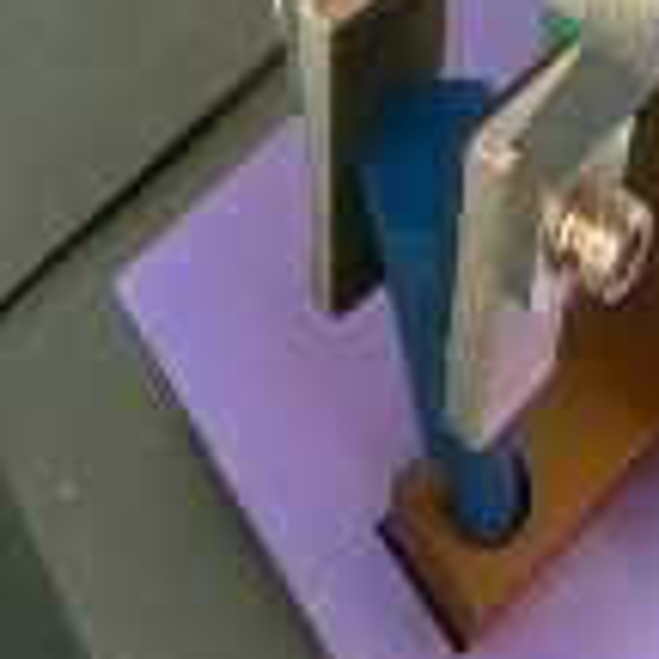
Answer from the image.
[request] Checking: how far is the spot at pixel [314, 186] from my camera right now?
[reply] 6.2in
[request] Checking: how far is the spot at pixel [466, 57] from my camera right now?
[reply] 11.5in
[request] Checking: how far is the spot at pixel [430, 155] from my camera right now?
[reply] 6.0in
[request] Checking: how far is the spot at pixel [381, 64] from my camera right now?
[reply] 6.0in
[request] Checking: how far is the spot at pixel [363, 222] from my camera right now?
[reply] 6.5in
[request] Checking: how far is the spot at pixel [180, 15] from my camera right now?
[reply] 14.5in
